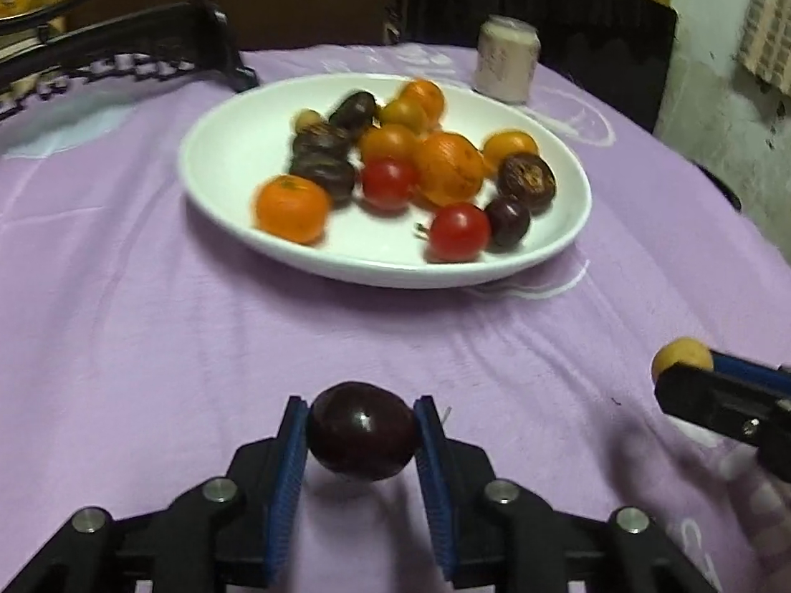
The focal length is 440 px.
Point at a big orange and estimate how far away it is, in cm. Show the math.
Location: (292, 208)
Edge pixels: (256, 196), (326, 219)
Size in pixels = √((326 - 256)² + (219 - 196)²) = 74 px
Actual size ≈ 3.6 cm
Depth = focal length × actual size / size in pixels = 440 × 3.6 / 74 = 21.4 cm
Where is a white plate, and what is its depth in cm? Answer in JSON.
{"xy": [241, 143], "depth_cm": 28.6}
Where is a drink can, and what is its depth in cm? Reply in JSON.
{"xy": [507, 43], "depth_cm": 38.3}
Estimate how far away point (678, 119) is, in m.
1.196
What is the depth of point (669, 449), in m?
0.154
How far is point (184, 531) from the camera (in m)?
0.066
